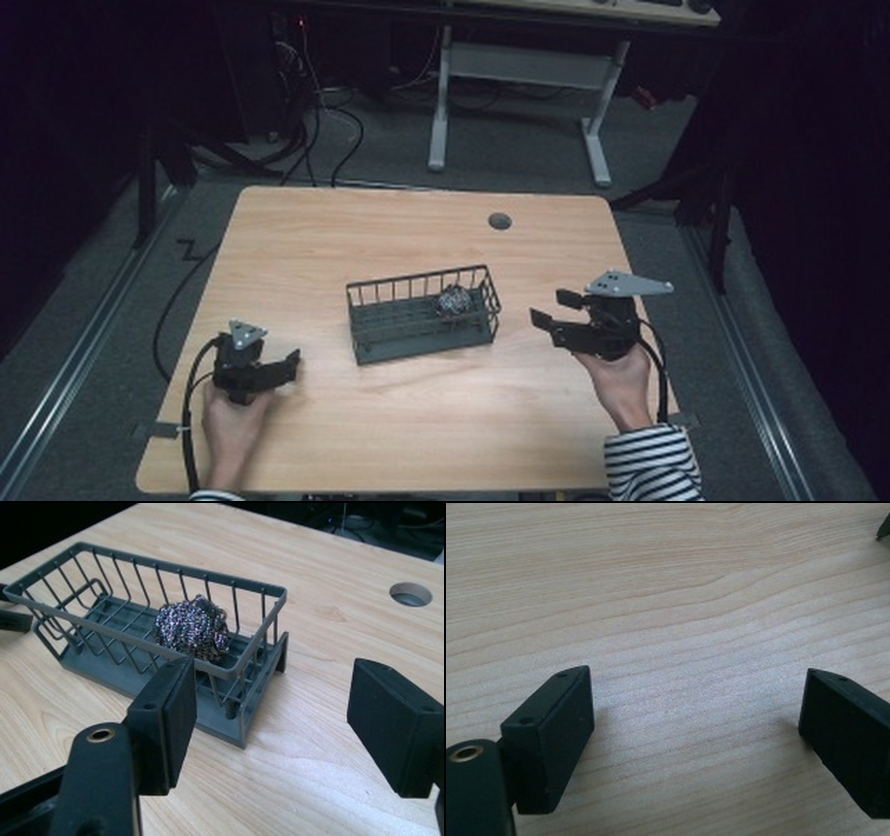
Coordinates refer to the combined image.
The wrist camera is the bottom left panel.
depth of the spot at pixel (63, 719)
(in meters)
approx. 0.309 meters

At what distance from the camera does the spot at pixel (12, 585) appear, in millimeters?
approx. 279 millimeters

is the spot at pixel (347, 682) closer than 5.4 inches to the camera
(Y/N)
N

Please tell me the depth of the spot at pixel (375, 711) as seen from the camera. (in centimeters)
approx. 8.6 centimeters

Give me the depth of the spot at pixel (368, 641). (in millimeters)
approx. 314 millimeters

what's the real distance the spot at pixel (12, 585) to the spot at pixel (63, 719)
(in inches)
approx. 5.1 inches

